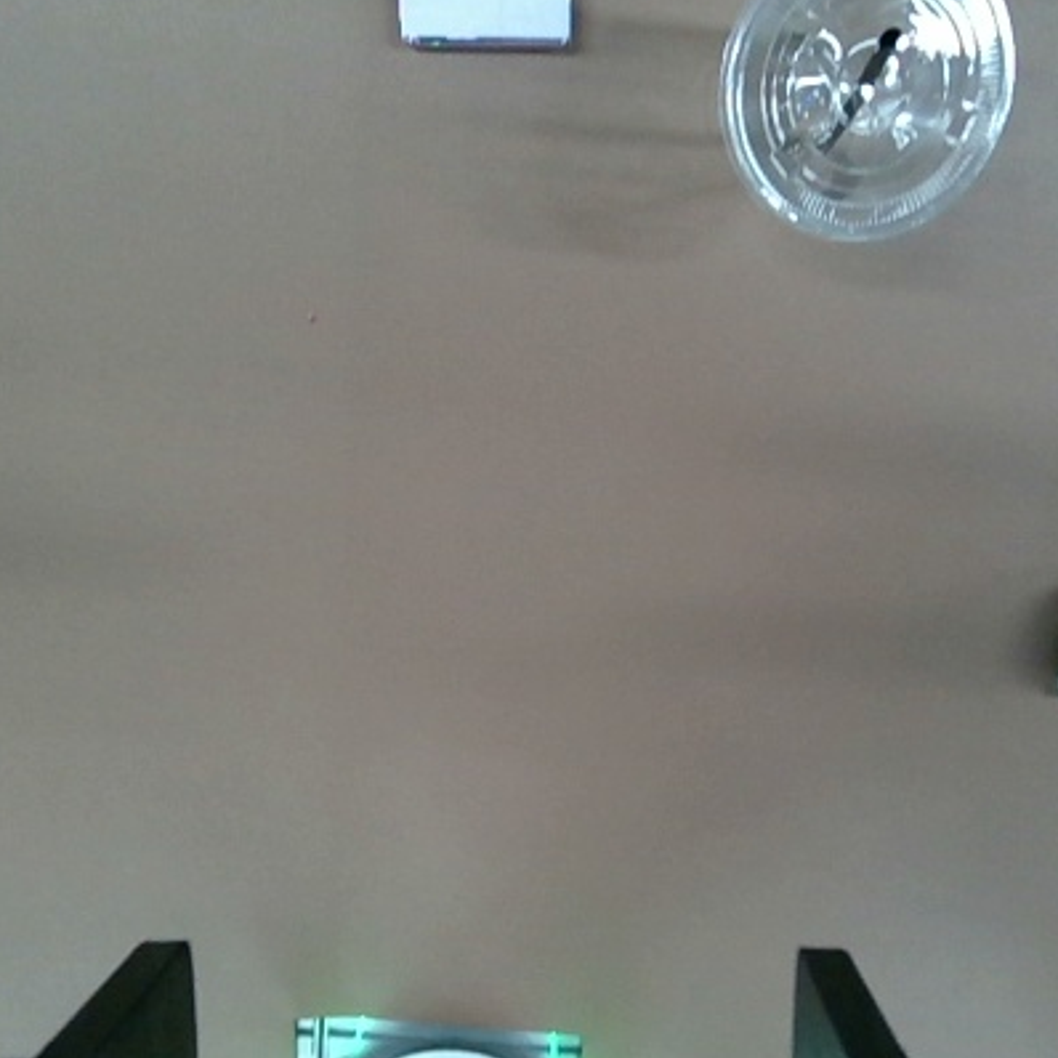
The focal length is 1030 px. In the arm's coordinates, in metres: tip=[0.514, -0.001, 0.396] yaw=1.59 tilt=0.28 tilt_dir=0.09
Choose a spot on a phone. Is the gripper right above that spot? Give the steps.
Phone: pixel (463, 3)
Where the gripper would land: (527, 420)
Offset right in the picture ≈ -0.023 m
Offset up in the picture ≈ 0.188 m
Picture right, in the arm's axes = (cos(yaw), sin(yaw)) = (cos(1.59), sin(1.59)) = (-0.019, 1.000)
Picture up, in the arm's axes = (-sin(yaw), cos(yaw)) = (-1.000, -0.019)
Move = offset right × picture right + offset up × picture up = -0.023 × (-0.019, 1.000) + 0.188 × (-1.000, -0.019) = (-0.188, -0.027) m
Target = tip + move = (0.514, -0.001) + (-0.188, -0.027) = (0.326, -0.028) m
Length of the move = √((-0.188)² + (-0.027)²) = 0.190 m
Lined up (within 0.02 m)? 0.190 ≥ 0.02, so no
